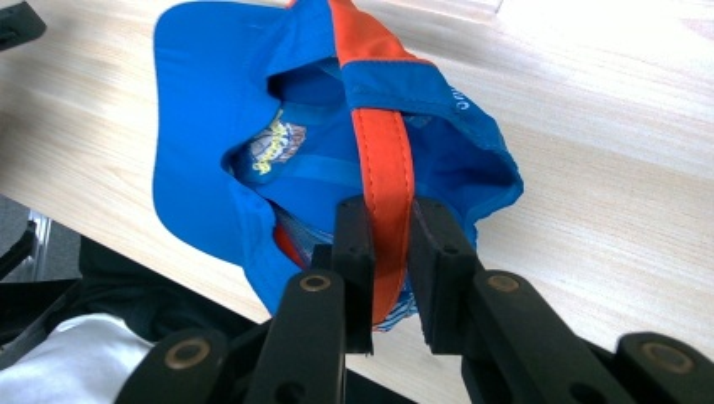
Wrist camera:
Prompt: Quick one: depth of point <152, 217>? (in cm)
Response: 29.8cm.

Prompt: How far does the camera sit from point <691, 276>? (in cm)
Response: 19.0cm.

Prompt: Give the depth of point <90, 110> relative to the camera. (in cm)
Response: 30.7cm.

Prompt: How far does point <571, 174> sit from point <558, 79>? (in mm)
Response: 52mm.

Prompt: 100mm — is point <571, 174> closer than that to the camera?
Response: No.

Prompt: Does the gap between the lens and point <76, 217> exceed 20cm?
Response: Yes.

